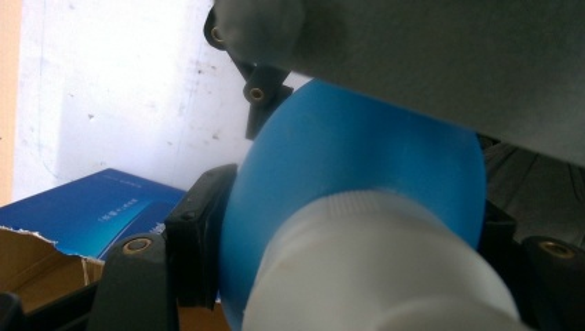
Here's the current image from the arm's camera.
The estimated depth of point (87, 185) from the camera is 0.320 m.
Point (115, 261) has a depth from the camera of 0.075 m.
Point (385, 210) sits 0.066 m from the camera.
From where the picture was taken, point (116, 188) is about 0.333 m away.
The range from the camera to point (58, 98) is 0.359 m.
Point (72, 153) lies at roughly 0.377 m from the camera.
